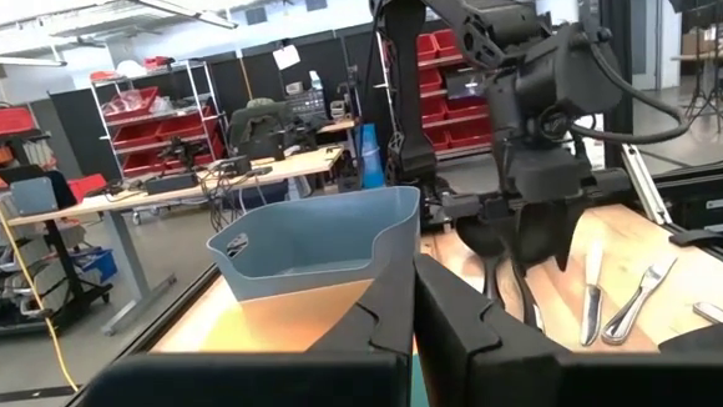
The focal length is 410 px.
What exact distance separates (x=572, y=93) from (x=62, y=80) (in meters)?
5.71

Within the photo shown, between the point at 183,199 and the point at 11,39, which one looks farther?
the point at 11,39

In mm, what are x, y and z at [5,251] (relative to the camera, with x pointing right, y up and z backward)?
(-2027, -274, -2353)

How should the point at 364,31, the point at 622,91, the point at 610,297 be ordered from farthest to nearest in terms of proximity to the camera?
the point at 364,31
the point at 610,297
the point at 622,91

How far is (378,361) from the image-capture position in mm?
35

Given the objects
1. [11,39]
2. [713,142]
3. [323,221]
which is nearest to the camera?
[323,221]

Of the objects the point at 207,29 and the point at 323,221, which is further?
the point at 207,29

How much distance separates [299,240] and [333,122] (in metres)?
3.16

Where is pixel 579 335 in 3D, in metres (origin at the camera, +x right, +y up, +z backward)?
(0.218, -0.132, -0.394)

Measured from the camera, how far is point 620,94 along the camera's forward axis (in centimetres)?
33.4

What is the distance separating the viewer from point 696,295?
16.24 inches

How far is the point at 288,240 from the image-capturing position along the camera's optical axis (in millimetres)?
655

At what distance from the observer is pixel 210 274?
706 mm

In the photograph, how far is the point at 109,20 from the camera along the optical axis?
4.45 meters

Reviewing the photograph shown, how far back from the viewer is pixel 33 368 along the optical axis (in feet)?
7.08

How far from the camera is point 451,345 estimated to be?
0.07 metres

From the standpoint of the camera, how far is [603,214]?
0.66 meters

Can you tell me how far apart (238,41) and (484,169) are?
2996mm

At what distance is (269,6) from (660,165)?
4.08 meters

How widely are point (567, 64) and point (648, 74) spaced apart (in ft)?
16.84

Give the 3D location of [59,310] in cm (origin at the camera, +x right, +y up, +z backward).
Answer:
(-182.0, -64.3, -247.3)

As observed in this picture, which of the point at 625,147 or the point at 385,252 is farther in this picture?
the point at 625,147

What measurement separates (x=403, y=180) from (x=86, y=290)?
2.87 meters
